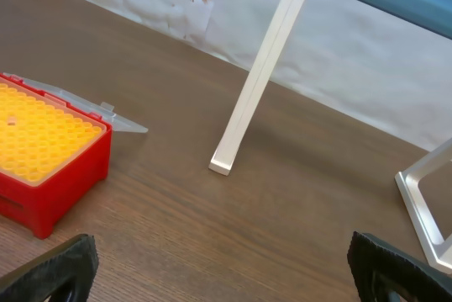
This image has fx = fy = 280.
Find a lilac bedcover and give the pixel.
This photo doesn't show any lilac bedcover.
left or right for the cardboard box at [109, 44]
I can't spot any cardboard box.
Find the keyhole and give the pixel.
I can't tell, because I don't see any keyhole.
